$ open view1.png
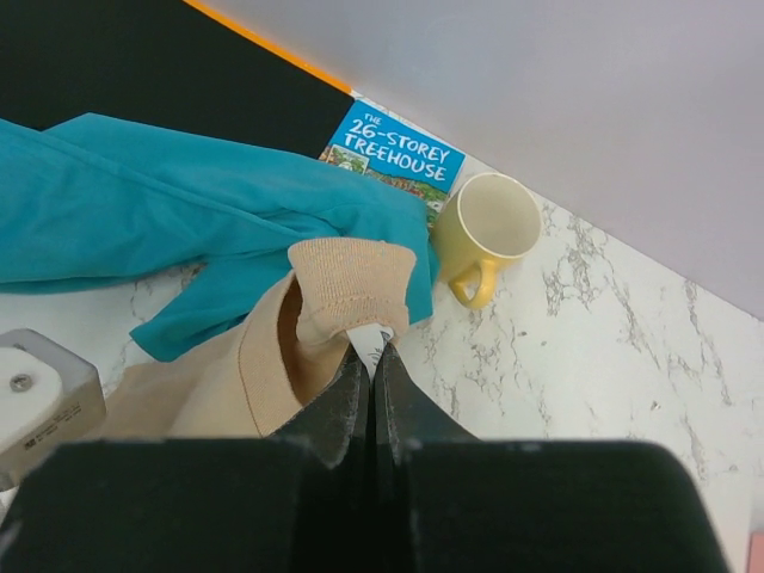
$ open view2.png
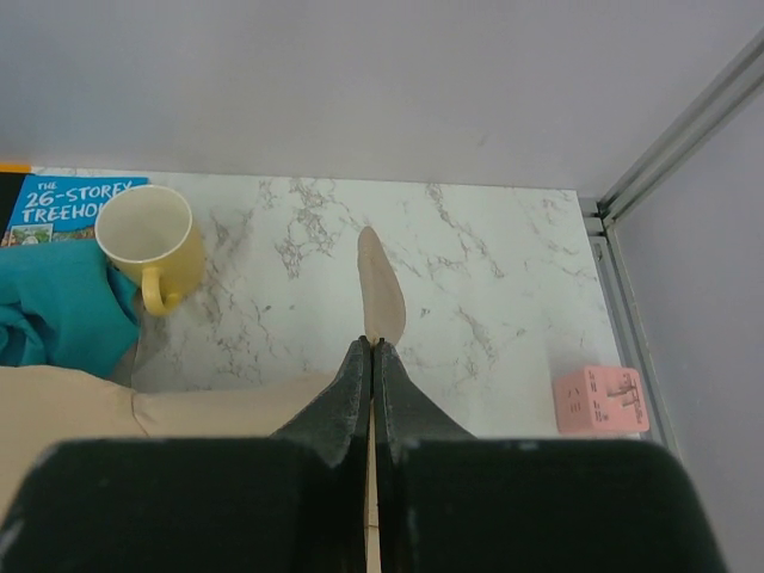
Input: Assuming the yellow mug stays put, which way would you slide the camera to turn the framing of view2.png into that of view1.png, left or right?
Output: left
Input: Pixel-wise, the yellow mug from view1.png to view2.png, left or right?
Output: left
